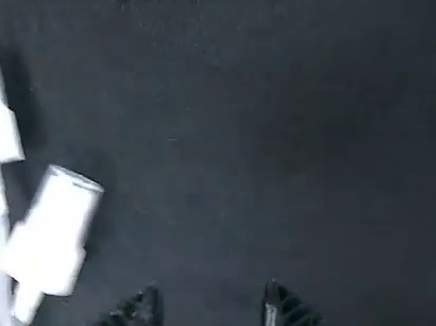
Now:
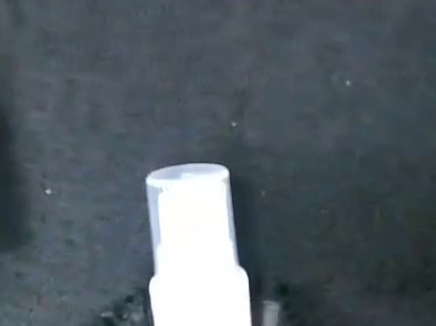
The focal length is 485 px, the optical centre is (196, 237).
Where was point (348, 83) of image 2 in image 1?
out of view
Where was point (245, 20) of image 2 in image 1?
out of view
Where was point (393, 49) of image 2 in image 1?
out of view
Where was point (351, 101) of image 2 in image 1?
out of view
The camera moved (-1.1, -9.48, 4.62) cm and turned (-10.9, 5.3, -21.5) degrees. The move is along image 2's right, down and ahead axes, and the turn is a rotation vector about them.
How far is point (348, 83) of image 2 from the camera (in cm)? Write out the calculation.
In image 1: out of view, so can't triangulate
Estimated depth ≈ 10.0 cm
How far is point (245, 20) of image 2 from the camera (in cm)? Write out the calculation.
In image 1: out of view, so can't triangulate
Estimated depth ≈ 9.6 cm
